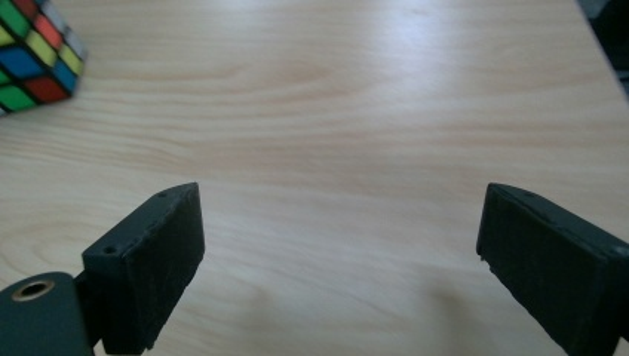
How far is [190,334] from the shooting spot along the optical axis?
0.370 feet

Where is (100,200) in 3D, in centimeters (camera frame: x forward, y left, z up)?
(15.1, 10.0, -1.1)

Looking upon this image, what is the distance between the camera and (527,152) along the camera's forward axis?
0.142 m

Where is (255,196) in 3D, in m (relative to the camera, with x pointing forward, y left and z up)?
(0.143, 0.026, -0.008)

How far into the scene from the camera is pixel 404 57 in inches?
7.44

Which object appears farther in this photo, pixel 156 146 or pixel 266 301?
pixel 156 146

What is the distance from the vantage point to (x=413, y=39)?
198 millimetres

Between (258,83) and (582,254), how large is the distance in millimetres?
167

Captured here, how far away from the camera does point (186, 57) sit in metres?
0.212

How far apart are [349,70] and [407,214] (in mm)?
97

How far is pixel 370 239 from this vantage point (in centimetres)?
12.6

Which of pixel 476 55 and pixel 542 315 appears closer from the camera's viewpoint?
pixel 542 315

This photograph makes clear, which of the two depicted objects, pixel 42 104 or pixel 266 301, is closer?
pixel 266 301

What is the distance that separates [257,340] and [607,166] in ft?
0.513

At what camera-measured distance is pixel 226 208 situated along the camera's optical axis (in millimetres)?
141

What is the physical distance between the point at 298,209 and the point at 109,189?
0.094 meters

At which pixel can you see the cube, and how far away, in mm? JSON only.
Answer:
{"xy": [37, 57], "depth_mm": 177}

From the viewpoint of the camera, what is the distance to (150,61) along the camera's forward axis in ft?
0.698
